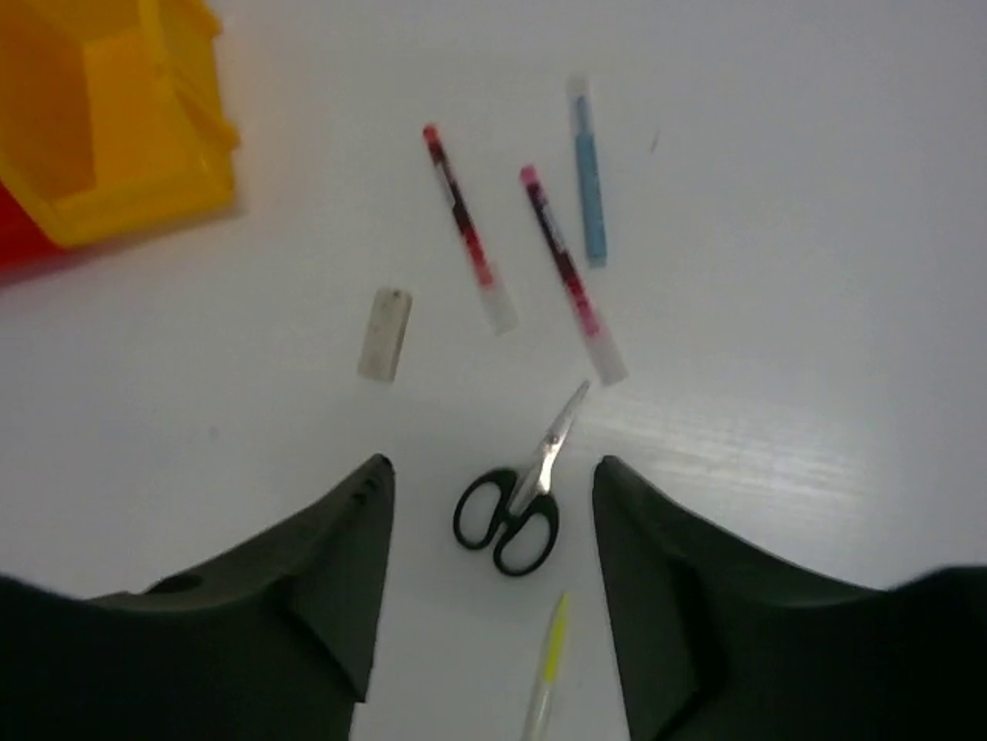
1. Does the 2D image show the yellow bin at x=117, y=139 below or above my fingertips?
above
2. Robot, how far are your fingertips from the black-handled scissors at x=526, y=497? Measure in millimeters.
196 mm
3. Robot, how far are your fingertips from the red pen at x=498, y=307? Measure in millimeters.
219 mm
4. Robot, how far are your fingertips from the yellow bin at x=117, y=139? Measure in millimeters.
418 mm
